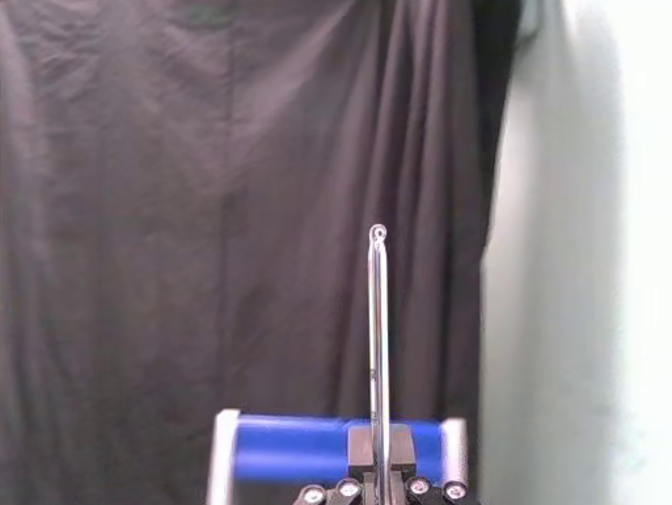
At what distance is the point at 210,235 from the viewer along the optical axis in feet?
4.384

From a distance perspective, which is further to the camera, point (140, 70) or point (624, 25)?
point (140, 70)

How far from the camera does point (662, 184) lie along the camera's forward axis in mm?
840

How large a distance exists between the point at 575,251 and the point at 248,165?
0.798 m

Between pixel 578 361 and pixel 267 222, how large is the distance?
2.574ft

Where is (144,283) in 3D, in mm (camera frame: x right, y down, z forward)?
(-505, 83, 1372)

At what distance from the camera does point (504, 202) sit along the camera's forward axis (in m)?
1.387

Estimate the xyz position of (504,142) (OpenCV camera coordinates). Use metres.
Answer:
(0.463, -0.302, 1.404)

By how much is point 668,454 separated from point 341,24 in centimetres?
114.3

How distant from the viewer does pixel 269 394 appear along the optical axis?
4.327 ft

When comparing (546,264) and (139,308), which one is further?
(139,308)

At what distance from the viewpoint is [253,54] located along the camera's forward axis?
1333 mm

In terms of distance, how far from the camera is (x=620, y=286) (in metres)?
0.927

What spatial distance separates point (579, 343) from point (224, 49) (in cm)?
109.9

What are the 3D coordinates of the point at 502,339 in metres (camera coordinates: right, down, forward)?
(0.443, 0.231, 1.362)

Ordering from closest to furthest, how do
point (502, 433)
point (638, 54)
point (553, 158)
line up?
point (638, 54), point (553, 158), point (502, 433)

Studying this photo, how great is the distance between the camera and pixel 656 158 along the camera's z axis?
856 millimetres

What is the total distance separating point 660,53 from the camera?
855 millimetres

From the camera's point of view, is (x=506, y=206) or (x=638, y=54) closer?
(x=638, y=54)

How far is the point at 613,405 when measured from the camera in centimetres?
92.4

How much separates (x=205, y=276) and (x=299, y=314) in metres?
0.269

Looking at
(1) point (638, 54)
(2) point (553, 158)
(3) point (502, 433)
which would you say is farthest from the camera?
(3) point (502, 433)

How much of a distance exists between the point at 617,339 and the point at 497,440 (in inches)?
21.91
